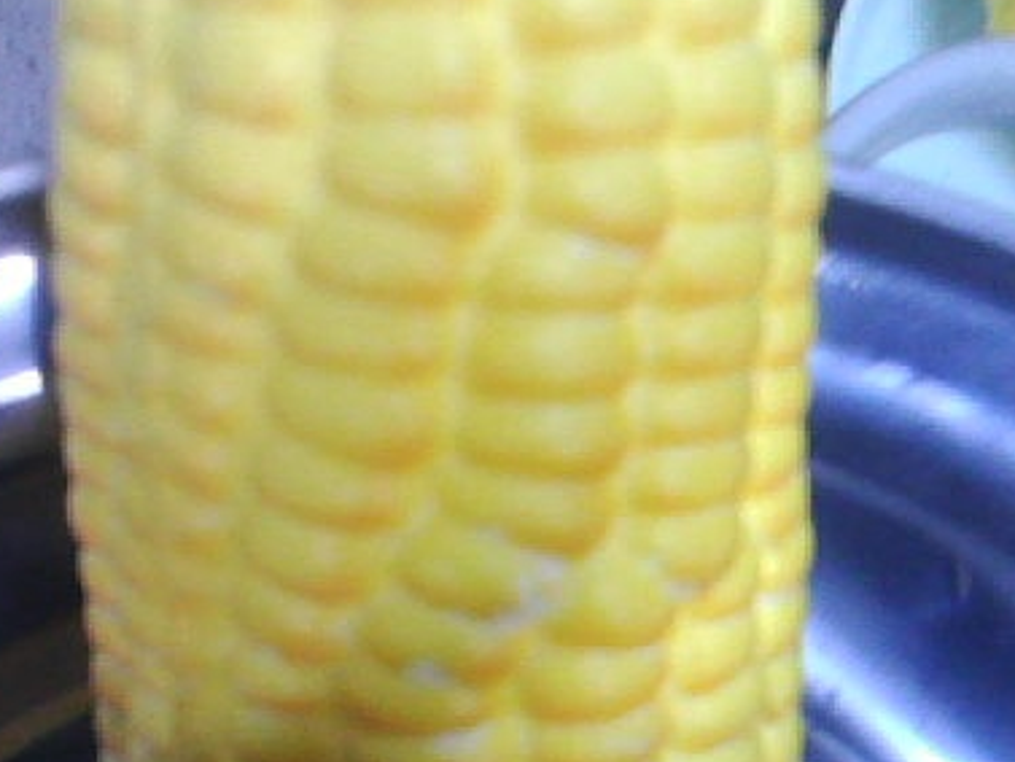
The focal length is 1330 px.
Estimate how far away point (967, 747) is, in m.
0.15
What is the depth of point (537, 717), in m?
0.08
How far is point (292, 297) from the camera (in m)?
0.07
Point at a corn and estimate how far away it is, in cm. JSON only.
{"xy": [437, 203], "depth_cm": 6.8}
